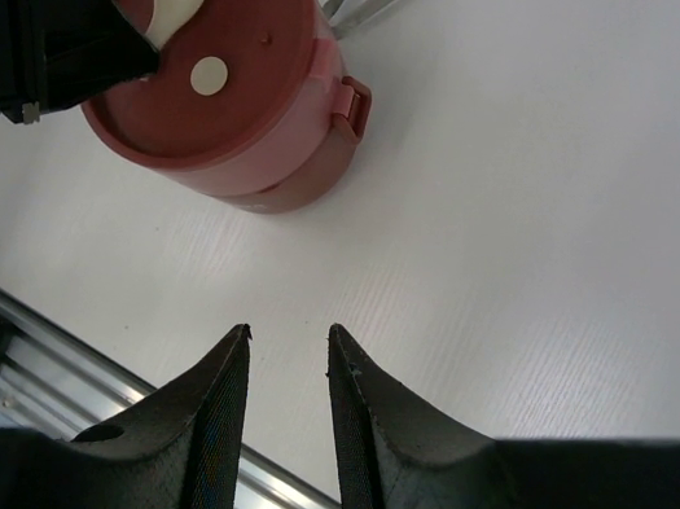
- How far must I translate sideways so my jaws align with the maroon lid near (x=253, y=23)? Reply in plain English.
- Estimate: 19 mm to the left.
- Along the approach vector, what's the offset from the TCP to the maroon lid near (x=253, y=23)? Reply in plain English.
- 190 mm or so.
